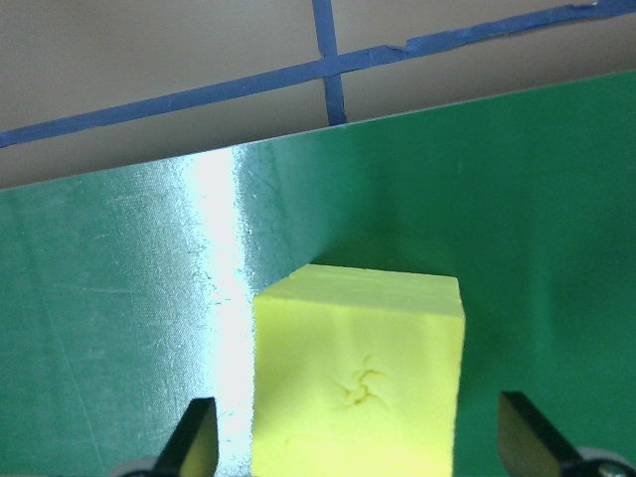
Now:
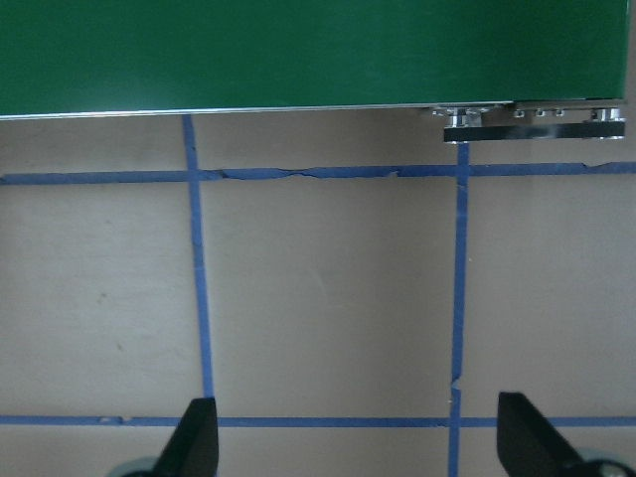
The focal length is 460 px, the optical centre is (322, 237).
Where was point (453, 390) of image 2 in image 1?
out of view
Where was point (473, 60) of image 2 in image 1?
out of view
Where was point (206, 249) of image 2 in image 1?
out of view
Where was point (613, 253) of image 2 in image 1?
out of view
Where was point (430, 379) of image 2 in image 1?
out of view
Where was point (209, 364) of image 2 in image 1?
out of view
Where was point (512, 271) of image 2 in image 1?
out of view
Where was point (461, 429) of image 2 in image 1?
out of view
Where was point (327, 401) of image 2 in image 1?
out of view
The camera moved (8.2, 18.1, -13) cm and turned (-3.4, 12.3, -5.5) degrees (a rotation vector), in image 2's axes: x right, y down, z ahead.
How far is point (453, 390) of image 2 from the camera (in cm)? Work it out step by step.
Same point in image 1: out of view, so can't triangulate
Depth ≈ 44.1 cm
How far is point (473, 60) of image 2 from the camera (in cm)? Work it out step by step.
Same point in image 1: out of view, so can't triangulate
Depth ≈ 32.1 cm
